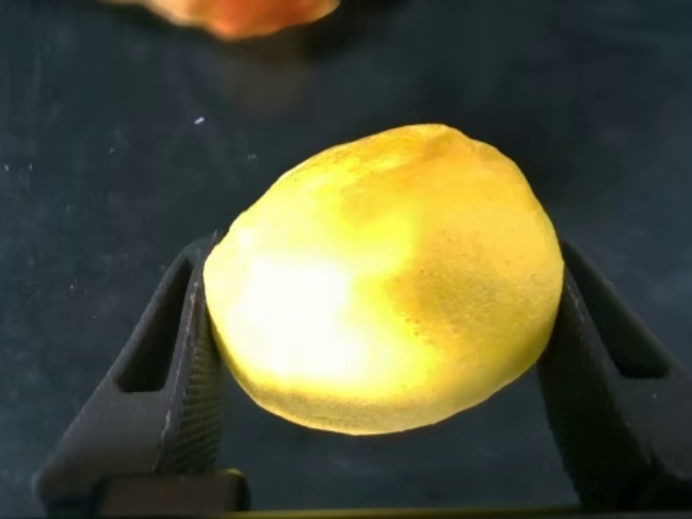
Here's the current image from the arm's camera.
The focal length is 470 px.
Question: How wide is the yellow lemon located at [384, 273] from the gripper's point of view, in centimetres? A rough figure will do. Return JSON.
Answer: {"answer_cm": 7}

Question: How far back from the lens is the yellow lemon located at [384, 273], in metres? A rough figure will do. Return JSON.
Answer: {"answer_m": 0.08}

